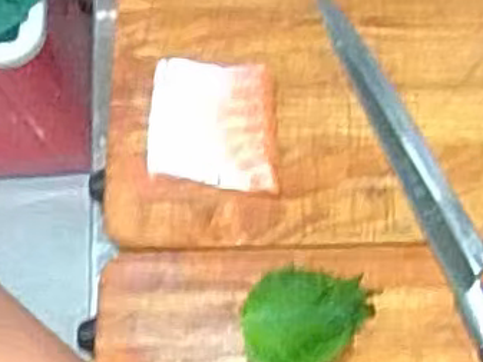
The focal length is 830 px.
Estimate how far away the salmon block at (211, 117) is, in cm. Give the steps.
Edges: (211, 62), (211, 187)
Physical span ≈ 8.0 cm
Span in the image = 187 − 62 = 125 px
Depth = focal length × physical span ÷ span in the image = 830 × 8.0 ÷ 125 = 53.1 cm
